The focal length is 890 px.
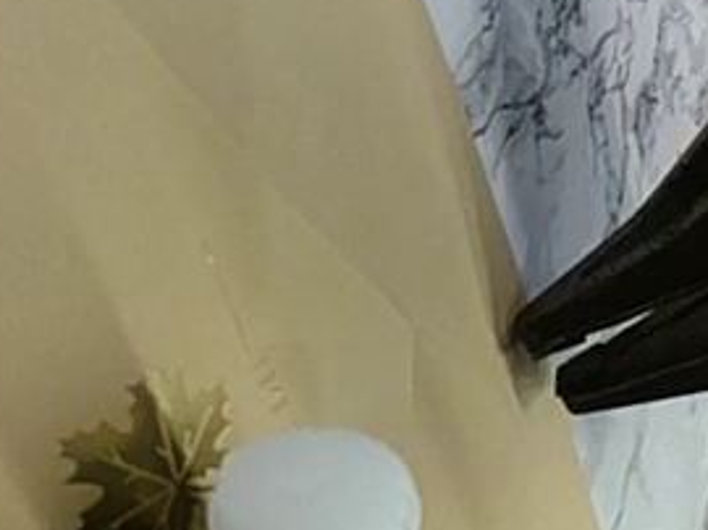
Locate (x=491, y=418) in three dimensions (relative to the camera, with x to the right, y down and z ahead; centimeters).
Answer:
(2.5, 2.8, 15.8)

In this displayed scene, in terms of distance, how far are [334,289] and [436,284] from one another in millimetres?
26

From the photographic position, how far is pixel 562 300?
0.156m

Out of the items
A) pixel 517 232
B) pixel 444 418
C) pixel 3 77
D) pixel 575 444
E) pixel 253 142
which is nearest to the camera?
pixel 3 77

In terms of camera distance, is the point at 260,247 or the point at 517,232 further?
the point at 517,232

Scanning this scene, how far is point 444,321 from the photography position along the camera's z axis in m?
0.146

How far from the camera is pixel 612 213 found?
214mm

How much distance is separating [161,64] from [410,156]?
0.051m

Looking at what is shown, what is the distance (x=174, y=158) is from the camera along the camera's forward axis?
10.2 cm

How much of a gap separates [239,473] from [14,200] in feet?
0.122

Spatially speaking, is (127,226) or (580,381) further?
(580,381)

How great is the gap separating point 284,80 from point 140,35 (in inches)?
0.99

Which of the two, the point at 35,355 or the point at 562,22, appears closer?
the point at 35,355

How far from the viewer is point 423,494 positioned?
14.1 cm

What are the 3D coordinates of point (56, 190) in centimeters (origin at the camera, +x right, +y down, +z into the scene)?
(-3.1, -0.7, 9.0)

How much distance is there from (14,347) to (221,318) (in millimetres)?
29

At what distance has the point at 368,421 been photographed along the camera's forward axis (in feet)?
0.429

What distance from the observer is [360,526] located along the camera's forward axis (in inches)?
2.66

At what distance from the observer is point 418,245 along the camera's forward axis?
5.56 inches

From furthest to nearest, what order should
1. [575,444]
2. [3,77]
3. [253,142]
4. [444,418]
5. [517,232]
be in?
[575,444] > [517,232] > [444,418] > [253,142] > [3,77]

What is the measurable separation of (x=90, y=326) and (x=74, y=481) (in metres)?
0.017

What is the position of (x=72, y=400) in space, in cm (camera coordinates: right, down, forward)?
(-3.0, 1.5, 9.1)

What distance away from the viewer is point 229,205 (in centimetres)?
11.0
